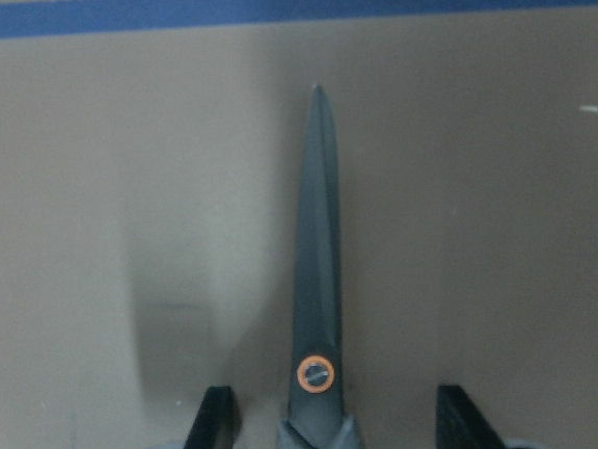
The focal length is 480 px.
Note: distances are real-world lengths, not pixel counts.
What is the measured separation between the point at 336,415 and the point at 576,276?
0.270ft

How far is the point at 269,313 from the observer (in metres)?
0.146

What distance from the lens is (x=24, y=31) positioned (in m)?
0.140

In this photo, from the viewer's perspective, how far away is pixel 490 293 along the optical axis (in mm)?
144

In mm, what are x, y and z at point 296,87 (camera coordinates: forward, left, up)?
(140, 1, 40)

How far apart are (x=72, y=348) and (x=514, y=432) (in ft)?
0.460

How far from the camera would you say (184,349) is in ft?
0.485

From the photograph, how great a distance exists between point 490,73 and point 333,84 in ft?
0.147

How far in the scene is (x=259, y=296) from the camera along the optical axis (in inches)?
5.75

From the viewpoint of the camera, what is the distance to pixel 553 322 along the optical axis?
0.145m

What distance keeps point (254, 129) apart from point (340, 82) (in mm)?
28

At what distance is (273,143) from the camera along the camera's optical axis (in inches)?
5.58

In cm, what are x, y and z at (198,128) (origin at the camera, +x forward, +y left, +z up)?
(14.2, 3.0, 2.8)

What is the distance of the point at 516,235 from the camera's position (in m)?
0.143

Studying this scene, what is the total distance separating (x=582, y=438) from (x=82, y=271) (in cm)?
16.3

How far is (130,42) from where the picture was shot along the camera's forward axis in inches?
5.51

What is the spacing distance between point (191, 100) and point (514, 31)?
0.310 ft

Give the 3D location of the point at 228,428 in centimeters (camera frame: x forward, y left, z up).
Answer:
(14.5, 2.1, -6.2)
